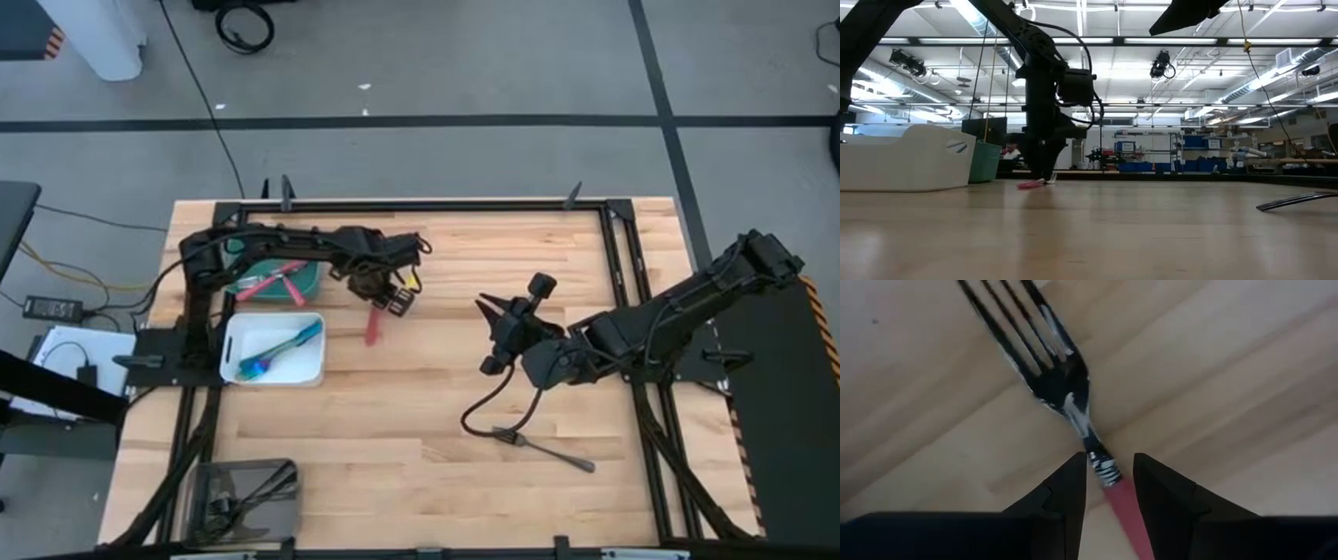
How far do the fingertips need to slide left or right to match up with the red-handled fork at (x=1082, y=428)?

left 14 mm

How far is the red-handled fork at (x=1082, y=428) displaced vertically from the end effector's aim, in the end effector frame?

up 15 mm

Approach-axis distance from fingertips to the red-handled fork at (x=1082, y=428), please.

roughly 6 mm

